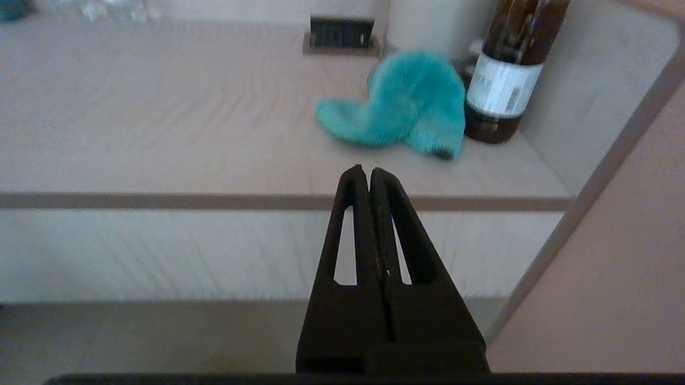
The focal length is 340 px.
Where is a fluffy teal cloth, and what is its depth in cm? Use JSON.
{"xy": [412, 111], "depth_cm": 37.1}
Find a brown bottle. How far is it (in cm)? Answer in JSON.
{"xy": [526, 22], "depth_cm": 29.9}
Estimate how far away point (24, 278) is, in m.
0.357
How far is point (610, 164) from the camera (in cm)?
30.0
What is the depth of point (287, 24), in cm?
68.1
